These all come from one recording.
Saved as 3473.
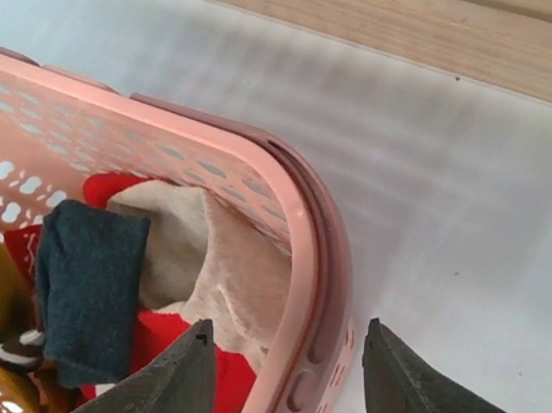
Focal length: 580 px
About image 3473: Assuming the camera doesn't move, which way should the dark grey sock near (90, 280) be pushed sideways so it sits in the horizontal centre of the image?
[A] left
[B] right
[B] right
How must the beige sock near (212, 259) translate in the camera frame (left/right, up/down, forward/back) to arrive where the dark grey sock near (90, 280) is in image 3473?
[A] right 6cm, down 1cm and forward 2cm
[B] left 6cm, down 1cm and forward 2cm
[B] left 6cm, down 1cm and forward 2cm
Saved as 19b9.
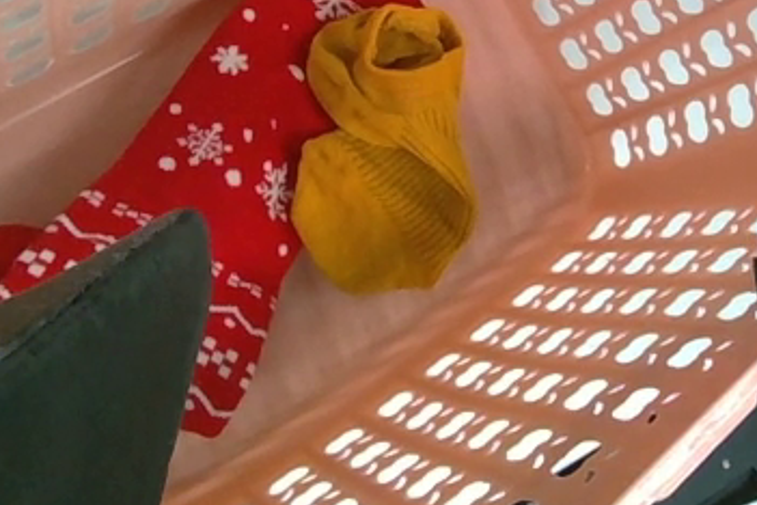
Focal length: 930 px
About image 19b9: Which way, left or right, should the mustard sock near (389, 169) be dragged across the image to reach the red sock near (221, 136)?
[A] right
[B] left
[B] left
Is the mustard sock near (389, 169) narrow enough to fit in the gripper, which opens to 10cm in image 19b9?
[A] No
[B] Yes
[B] Yes
